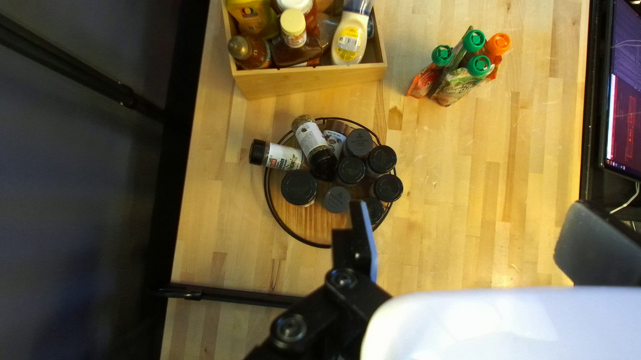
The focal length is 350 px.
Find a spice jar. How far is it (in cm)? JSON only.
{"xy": [317, 150], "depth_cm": 57.1}
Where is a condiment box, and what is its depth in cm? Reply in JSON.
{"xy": [263, 83], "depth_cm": 62.3}
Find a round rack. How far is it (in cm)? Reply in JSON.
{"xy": [308, 221], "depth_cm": 66.3}
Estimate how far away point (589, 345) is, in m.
0.07
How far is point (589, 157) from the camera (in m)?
0.68
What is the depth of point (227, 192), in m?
0.68
